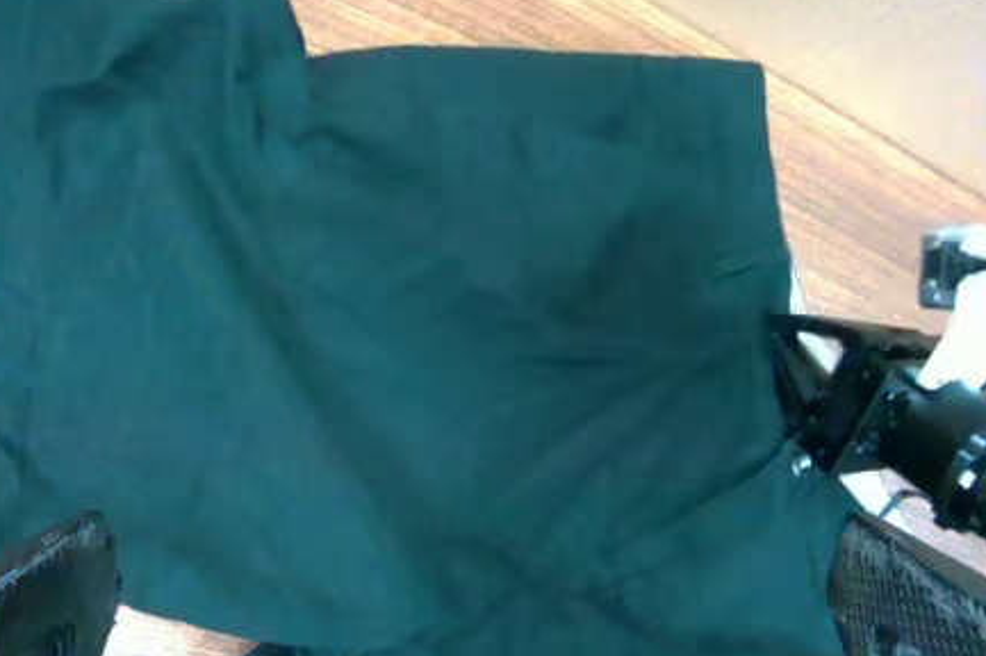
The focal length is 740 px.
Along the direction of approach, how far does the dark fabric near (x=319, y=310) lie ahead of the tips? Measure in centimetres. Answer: Roughly 23.7 cm.
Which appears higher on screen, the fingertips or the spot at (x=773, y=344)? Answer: The spot at (x=773, y=344).
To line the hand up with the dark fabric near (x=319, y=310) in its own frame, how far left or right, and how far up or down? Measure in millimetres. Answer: Left 75 mm, then down 90 mm.
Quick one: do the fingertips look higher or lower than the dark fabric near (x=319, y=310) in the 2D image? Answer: Lower.
